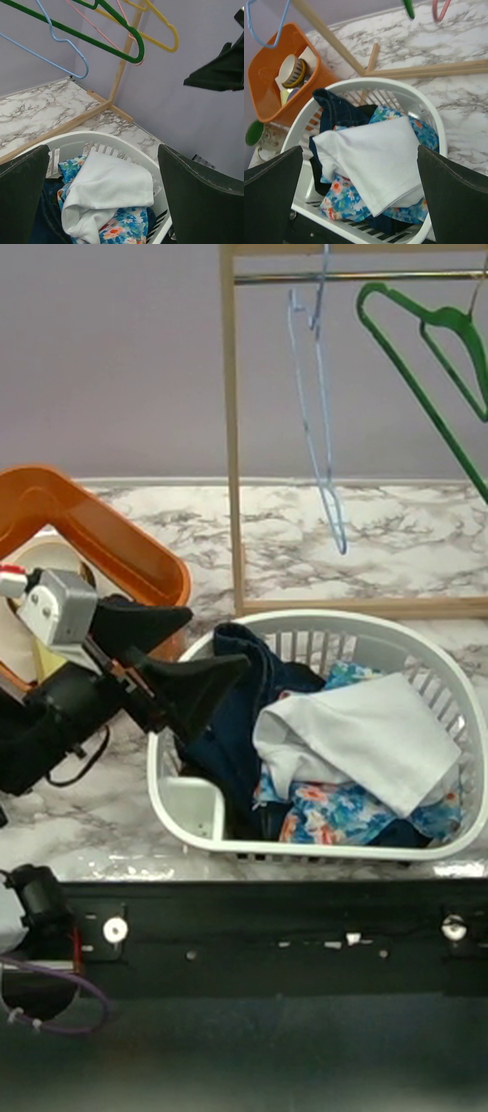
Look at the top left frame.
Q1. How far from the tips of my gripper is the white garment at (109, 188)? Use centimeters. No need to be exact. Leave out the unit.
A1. 28

